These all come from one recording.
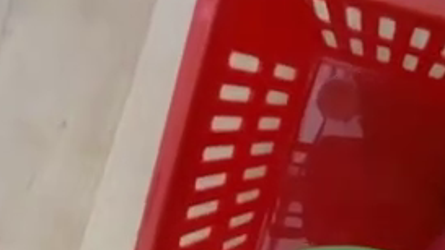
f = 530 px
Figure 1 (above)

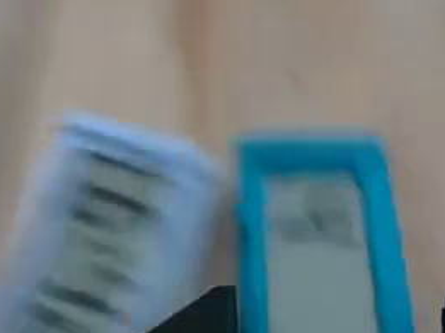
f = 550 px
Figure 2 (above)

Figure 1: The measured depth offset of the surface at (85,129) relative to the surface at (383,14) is 7.8 centimetres.
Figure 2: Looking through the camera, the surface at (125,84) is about 16.3 centimetres away.
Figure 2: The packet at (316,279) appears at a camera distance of 11.3 centimetres.
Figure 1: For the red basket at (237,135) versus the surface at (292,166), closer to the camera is the red basket at (237,135).
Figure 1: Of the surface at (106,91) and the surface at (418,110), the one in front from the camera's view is the surface at (418,110).
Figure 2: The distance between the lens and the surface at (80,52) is 17.2 centimetres.
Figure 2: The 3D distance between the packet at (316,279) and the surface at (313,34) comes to 8.5 centimetres.
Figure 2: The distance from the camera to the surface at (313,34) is 16.9 centimetres.
